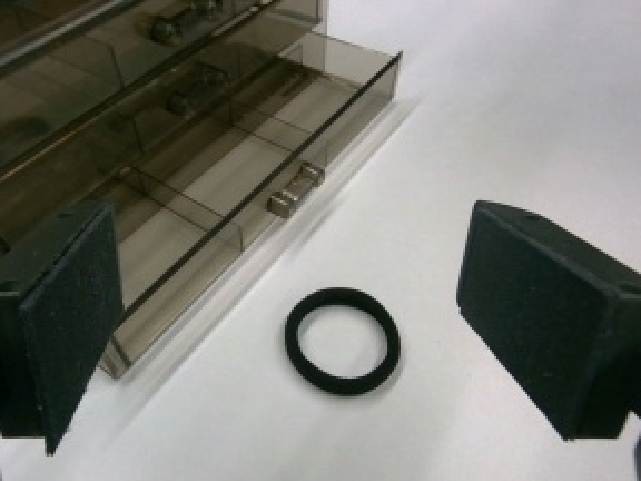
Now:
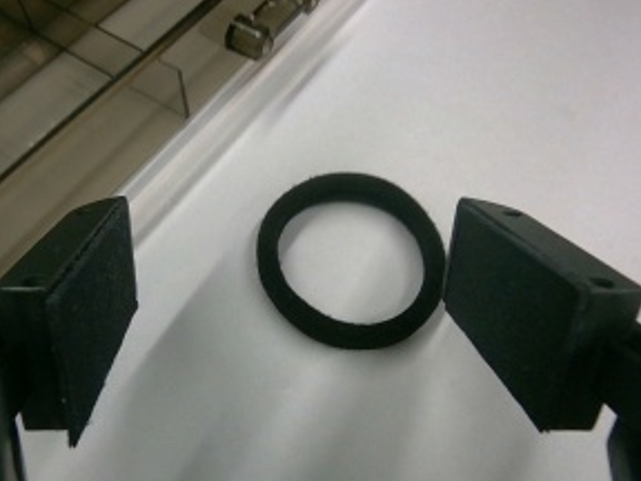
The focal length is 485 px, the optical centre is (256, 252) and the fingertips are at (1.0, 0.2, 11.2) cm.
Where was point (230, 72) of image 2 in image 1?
[267, 224]
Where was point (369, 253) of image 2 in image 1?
[355, 338]
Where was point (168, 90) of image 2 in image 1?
[230, 233]
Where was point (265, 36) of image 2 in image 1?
[291, 204]
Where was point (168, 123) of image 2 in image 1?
[230, 254]
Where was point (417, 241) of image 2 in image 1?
[384, 330]
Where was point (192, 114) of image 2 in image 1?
[244, 248]
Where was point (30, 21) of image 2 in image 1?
[143, 187]
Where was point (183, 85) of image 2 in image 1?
[240, 233]
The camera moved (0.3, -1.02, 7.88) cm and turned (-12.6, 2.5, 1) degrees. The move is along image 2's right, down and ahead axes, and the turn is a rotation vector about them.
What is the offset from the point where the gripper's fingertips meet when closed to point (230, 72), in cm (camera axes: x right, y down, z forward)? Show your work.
In image 1: (267, 224)
Lens distortion: small
Corrected for the turn = (267, 224) rotated by (12.6, -2.5, -1) degrees = (244, 114)
Shift in y = 114 - 72 = 42 px
Pixels from centre = 114 - 252 = -138 px
Depth = (focal length * move down - pixels from centre * move ahead) / shift = (485 * (-1.02) - (-138) * 7.88) / 42 = (-494.7 - (-1087.44)) / 42 = 592.74 / 42 = 14.1 cm
Right of the camera = (x - centre x) * depth / focal length = (230 - 256) * 14.1 / 485 = -0.8 cm
Down from the camera = (y - centre y) * depth / focal length = (72 - 252) * 14.1 / 485 = -5.2 cm
Offset = (right, down, depth) - fingertips = (-0.8, -5.2, 14.1) - (1.0, 0.2, 11.2) = (-1.8, -5.4, 2.9) cm
Between the fingers? no
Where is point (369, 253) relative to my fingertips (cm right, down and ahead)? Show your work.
In image 1: (355, 338)
Lens distortion: small
Corrected for the turn = (355, 338) rotated by (12.6, -2.5, -1) degrees = (332, 229)
Shift in x = 332 - 369 = -37 px
Pixels from centre = 332 - 256 = 76 px
Depth = (focal length * move right - pixels from centre * move ahead) / shift = (485 * 0.3 - 76 * 7.88) / (-37) = (145.5 - 598.88) / (-37) = -453.38 / (-37) = 12.3 cm
Right of the camera = (x - centre x) * depth / focal length = (369 - 256) * 12.3 / 485 = 2.9 cm
Down from the camera = (y - centre y) * depth / focal length = (253 - 252) * 12.3 / 485 = 0.0 cm
Offset = (right, down, depth) - fingertips = (2.9, 0.0, 12.3) - (1.0, 0.2, 11.2) = (1.9, -0.2, 1.1) cm
Between the fingers? maybe
